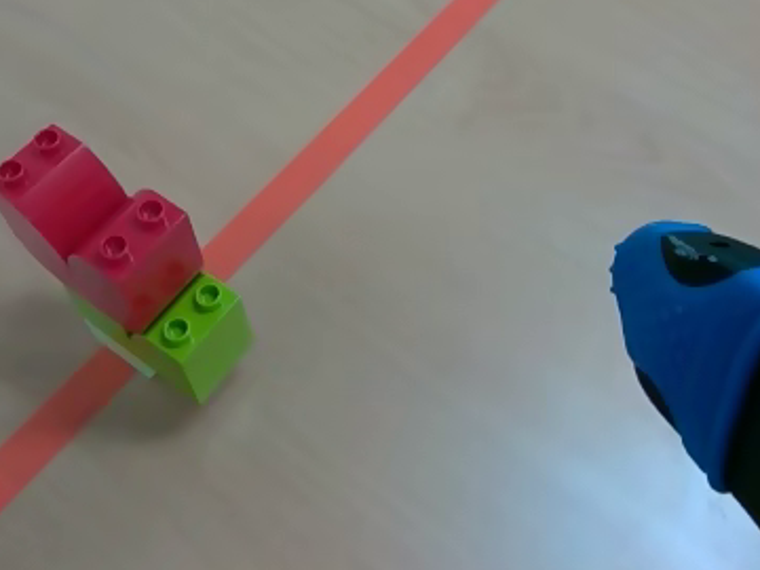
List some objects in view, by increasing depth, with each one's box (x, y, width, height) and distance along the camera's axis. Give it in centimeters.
1. red toy brick: [68, 190, 135, 144], 25.8 cm
2. green toy brick: [133, 272, 120, 131], 28.4 cm
3. green toy brick: [68, 291, 86, 87], 31.9 cm

